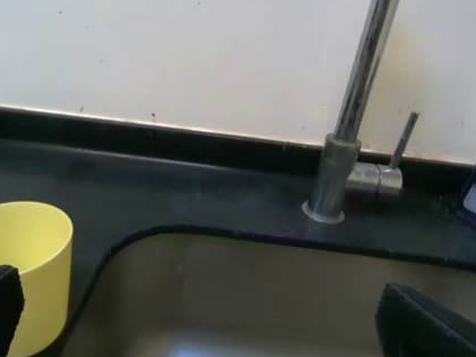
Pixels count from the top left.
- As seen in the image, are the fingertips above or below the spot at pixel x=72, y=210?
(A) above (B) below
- (B) below
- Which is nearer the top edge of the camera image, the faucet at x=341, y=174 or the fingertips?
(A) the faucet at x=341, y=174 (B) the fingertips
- (A) the faucet at x=341, y=174
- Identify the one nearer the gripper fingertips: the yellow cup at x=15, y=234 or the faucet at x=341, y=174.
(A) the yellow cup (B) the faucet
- (A) the yellow cup
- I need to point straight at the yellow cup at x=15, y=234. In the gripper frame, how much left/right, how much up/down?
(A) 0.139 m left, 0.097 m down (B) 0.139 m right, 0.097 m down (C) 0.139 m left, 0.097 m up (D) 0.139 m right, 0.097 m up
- (A) 0.139 m left, 0.097 m down
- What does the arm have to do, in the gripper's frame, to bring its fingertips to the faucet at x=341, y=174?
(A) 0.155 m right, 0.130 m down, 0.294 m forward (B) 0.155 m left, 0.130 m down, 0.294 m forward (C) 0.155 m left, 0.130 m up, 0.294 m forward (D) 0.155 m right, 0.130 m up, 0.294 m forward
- (A) 0.155 m right, 0.130 m down, 0.294 m forward
